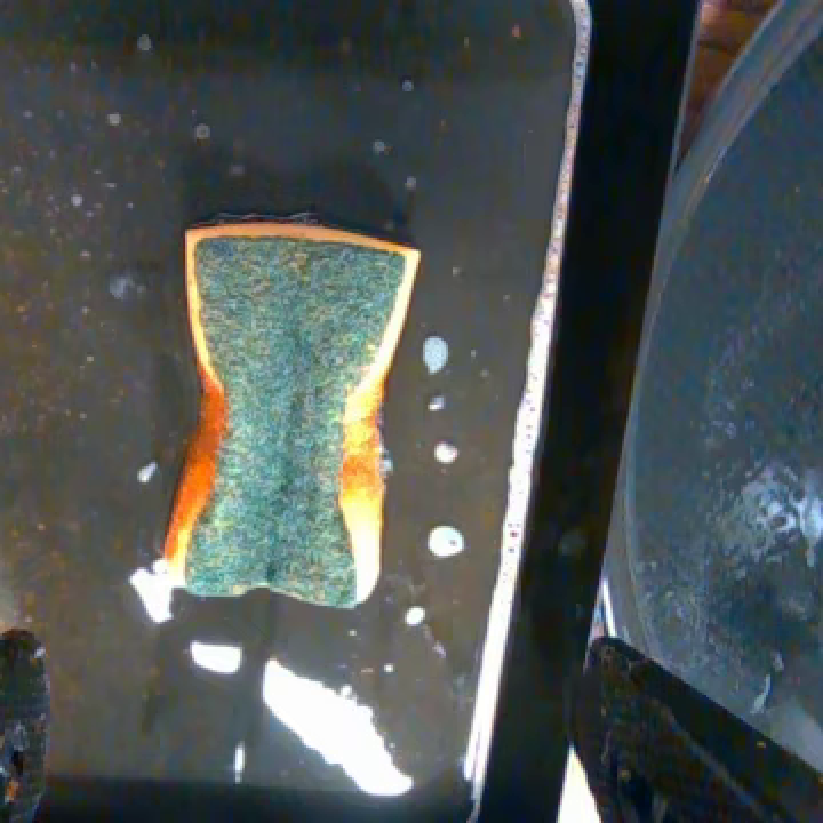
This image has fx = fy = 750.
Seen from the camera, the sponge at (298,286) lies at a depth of seventeen centimetres.
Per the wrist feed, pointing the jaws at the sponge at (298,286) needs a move up.
